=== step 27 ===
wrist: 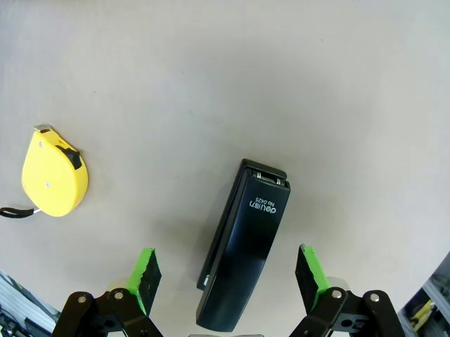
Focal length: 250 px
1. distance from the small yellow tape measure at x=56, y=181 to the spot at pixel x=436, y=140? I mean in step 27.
It's about 12.1 inches.
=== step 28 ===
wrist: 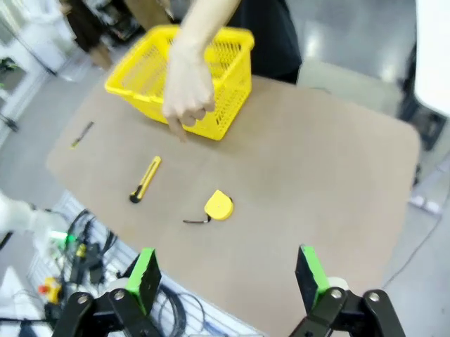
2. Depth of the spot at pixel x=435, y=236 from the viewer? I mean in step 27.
That's 7.7 inches.
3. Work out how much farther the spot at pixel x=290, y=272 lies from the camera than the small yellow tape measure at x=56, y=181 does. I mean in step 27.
Roughly 1.8 inches.
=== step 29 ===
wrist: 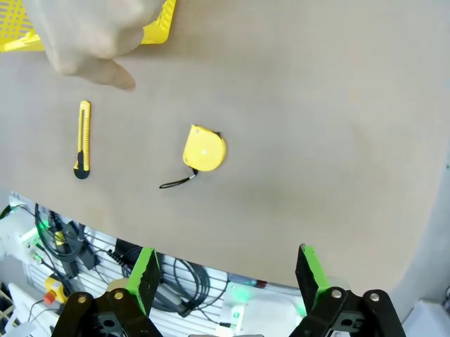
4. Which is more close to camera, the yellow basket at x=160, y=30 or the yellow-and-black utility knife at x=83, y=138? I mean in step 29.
That would be the yellow basket.
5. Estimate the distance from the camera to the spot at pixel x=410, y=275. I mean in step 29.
I'd estimate 48.8 inches.
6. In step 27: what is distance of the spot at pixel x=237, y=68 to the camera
The camera is 6.1 inches from the spot at pixel x=237, y=68.
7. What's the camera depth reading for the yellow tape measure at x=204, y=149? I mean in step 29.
14.0 inches, roughly.
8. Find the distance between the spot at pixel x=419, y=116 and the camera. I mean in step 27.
Depth: 6.3 inches.
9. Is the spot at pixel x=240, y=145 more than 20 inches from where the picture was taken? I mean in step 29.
no
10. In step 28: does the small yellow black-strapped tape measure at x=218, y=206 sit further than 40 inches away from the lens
no
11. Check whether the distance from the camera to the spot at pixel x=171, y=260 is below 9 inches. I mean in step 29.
no
